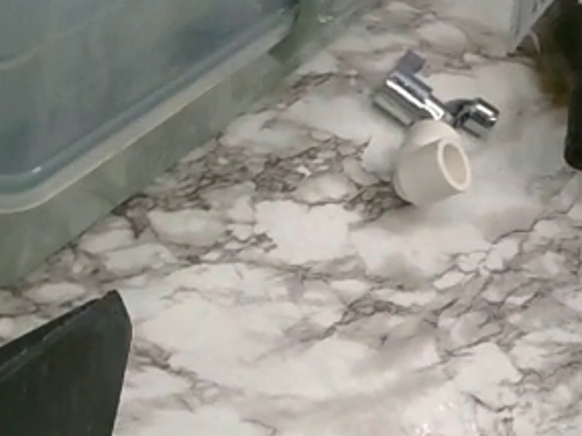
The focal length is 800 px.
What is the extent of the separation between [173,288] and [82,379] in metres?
0.286

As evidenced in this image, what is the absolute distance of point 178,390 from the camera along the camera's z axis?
393mm

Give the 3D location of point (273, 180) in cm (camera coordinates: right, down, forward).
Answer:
(-0.9, -2.2, 47.2)

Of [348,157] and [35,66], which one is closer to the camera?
[35,66]

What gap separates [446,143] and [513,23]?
8.55 inches

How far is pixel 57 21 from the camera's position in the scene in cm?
24.9

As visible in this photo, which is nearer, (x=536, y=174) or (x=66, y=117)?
(x=66, y=117)

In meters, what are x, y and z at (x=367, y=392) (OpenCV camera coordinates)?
(0.041, 0.092, 0.423)

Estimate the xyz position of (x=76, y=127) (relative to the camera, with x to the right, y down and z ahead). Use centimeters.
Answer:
(-7.5, -3.2, 29.6)

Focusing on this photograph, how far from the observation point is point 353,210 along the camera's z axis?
18.88 inches

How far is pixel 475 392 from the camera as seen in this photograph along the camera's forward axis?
0.443 metres

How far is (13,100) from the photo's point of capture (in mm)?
263

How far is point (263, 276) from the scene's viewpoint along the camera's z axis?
1.438 ft

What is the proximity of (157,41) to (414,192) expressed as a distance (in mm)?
206

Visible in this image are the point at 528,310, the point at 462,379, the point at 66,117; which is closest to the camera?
the point at 66,117

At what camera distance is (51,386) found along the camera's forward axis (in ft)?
0.401

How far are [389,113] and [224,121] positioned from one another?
4.92 inches

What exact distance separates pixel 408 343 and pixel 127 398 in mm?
155

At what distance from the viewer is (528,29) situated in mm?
582

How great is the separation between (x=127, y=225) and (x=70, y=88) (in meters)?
0.158

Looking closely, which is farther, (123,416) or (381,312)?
(381,312)

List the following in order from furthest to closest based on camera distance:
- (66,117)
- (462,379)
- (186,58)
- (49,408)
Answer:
1. (462,379)
2. (186,58)
3. (66,117)
4. (49,408)

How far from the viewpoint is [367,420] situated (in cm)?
41.5
